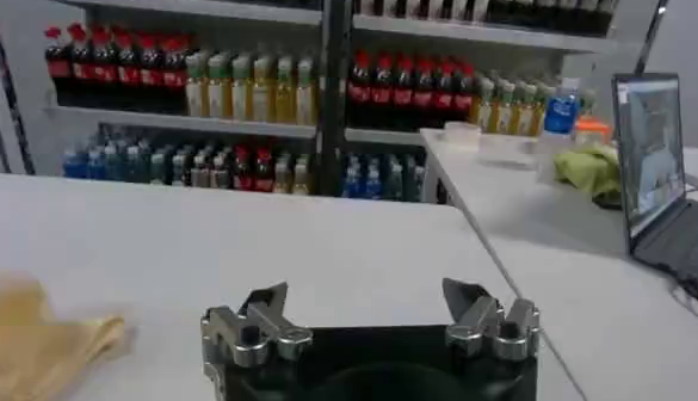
[INFO] the spot at pixel 51,71 camera range: 1301 millimeters
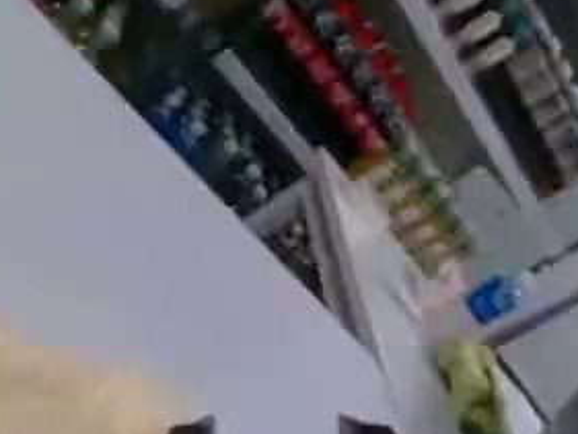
[INFO] the spot at pixel 73,182 camera range: 432 millimeters
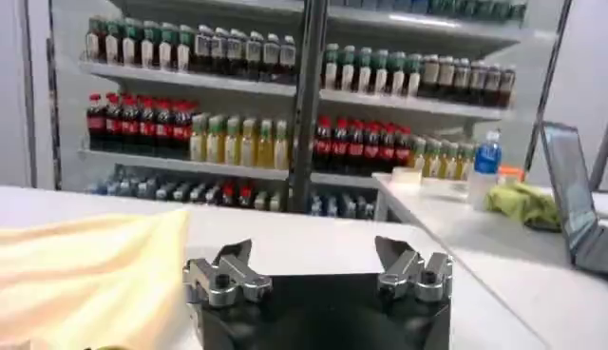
[INFO] the spot at pixel 70,287 camera range: 317 millimeters
